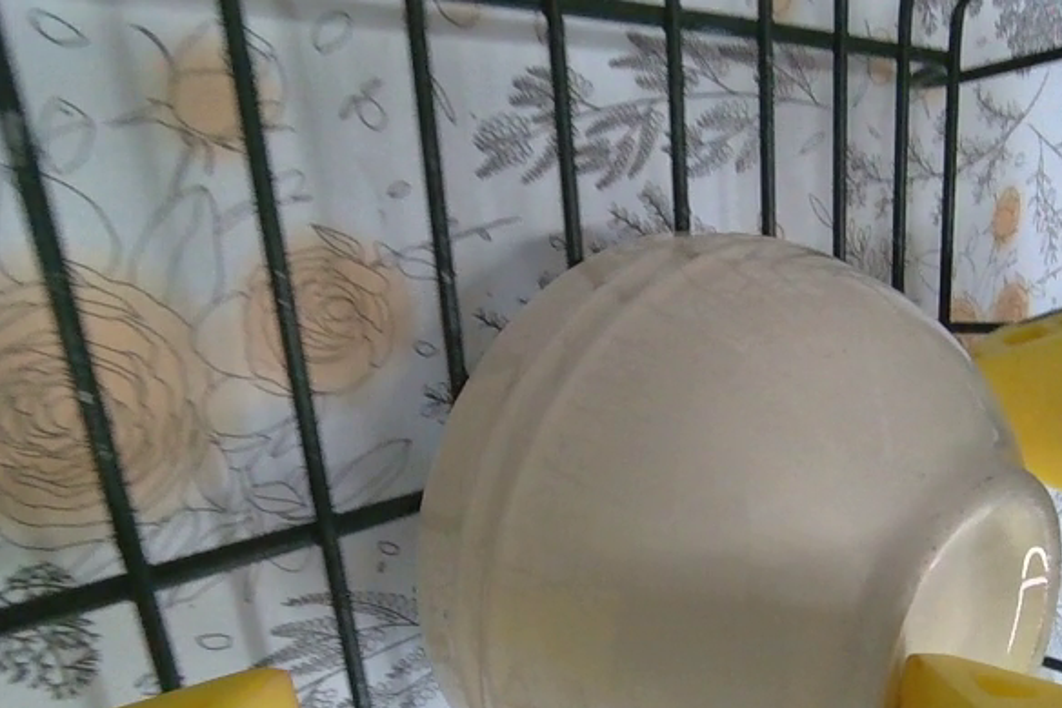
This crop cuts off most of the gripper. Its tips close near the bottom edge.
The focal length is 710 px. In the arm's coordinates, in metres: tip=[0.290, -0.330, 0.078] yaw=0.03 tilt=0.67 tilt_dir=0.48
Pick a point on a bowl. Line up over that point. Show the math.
Bowl: pixel (699, 546)
Where the gripper would land: (590, 697)
Error right in the picture ≈ 0.012 m
Error up in the picture ≈ 0.021 m
Picture right, in the arm's axes = (cos(yaw), sin(yaw)) = (cos(0.03), sin(0.03)) = (1.000, 0.030)
Picture up, in the arm's axes = (-sin(yaw), cos(yaw)) = (-0.030, 1.000)
Move = error right · picture right + error up · picture up = 0.012 · (1.000, 0.030) + 0.021 · (-0.030, 1.000) = (0.011, 0.021) m
New position = tip + move = (0.290, -0.330) + (0.011, 0.021) = (0.301, -0.309) m
Length of the move = √(0.011² + 0.021²) = 0.024 m
Lined up already (within 0.02 m)? 0.024 ≥ 0.02, so no
